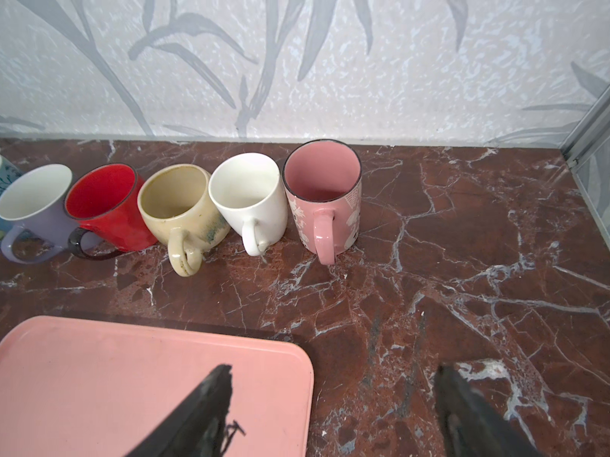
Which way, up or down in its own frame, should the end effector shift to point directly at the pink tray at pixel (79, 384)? down
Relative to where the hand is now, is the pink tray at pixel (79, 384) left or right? left
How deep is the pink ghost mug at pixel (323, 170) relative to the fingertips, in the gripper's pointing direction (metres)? 0.259 metres
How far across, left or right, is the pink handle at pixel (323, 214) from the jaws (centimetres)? 1.0 centimetres to the left
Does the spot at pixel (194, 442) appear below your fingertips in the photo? yes
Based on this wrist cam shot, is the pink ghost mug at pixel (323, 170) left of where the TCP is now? yes
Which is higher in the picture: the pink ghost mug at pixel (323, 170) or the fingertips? the pink ghost mug at pixel (323, 170)
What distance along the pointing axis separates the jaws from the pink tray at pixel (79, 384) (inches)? 4.8 inches
